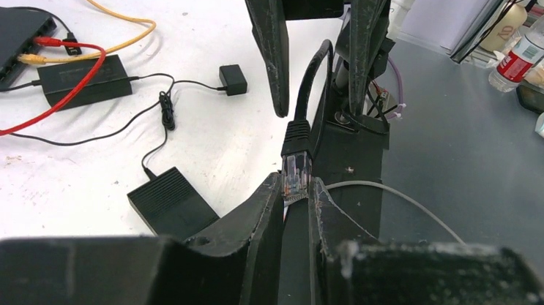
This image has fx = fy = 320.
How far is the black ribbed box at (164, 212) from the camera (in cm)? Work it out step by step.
Real size: about 6.6 cm
Endpoints: (148, 226), (194, 189)
Size in the image = sqrt((194 - 148)^2 + (226 - 189)^2) = 59 px
Distance from the camera = focal length * real size / size in the image = 320 * 6.6 / 59 = 35.8 cm
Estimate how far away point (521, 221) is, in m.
0.524
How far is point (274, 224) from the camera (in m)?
0.106
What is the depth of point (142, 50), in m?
0.555
